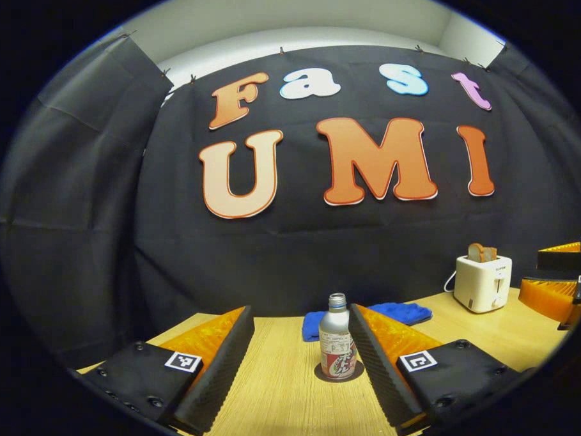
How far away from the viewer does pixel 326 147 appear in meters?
0.65

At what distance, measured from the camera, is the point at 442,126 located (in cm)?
59.6

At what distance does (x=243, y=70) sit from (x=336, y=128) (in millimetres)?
679

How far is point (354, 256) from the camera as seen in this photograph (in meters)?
0.63

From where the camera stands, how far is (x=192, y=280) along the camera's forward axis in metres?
0.69

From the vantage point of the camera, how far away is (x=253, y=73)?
2.500 ft

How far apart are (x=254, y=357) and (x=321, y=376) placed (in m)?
0.19

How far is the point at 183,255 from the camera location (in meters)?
0.70

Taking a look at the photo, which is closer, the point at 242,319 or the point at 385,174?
the point at 242,319

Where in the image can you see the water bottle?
[337, 337]

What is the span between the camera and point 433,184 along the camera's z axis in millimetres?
590

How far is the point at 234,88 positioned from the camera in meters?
0.76

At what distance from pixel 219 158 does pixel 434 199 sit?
804 mm

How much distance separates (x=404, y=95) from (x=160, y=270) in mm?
1334

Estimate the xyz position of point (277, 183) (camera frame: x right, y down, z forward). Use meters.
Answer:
(-0.044, -0.129, 0.658)

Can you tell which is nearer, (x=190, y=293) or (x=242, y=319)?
(x=242, y=319)

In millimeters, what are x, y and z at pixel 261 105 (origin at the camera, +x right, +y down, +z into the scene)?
(-121, -514, 700)
